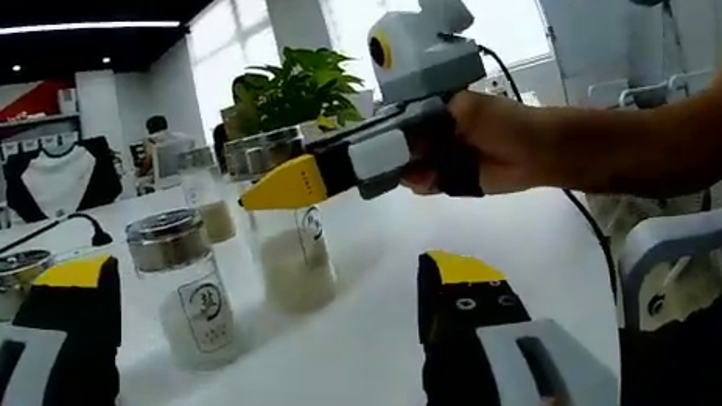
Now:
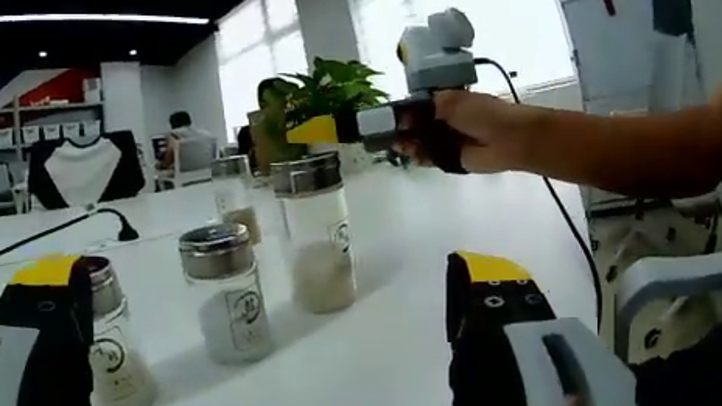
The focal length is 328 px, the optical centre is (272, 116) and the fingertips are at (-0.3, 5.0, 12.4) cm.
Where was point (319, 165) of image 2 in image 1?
[277, 139]
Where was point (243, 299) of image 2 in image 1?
[199, 292]
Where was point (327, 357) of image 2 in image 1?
[302, 359]
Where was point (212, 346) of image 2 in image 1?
[176, 350]
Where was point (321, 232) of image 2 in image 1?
[287, 219]
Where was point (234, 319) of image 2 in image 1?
[191, 316]
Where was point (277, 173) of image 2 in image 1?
[233, 152]
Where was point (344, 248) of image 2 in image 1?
[316, 234]
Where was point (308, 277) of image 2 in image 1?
[278, 271]
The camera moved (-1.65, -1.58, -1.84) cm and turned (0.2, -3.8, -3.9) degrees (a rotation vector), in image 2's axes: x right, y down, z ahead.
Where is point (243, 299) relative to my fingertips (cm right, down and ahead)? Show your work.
Match in image 1: (199, 292)
Lens distortion: too large to triangulate
Depth by eye ≈ 16.6 cm
Right of the camera ≈ -1.6 cm
Down from the camera ≈ 10.4 cm
Offset = (right, down, depth) - fingertips = (-1.6, 10.4, 16.6) - (-0.3, 5.0, 12.4) = (-1.3, 5.4, 4.2) cm
Between the fingers? no
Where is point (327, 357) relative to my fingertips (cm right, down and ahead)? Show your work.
Match in image 1: (302, 359)
Lens distortion: too large to triangulate
Depth by eye ≈ 15.8 cm
Right of the camera ≈ 3.4 cm
Down from the camera ≈ 14.6 cm
Offset = (right, down, depth) - fingertips = (3.4, 14.6, 15.8) - (-0.3, 5.0, 12.4) = (3.7, 9.6, 3.4) cm
Between the fingers? no
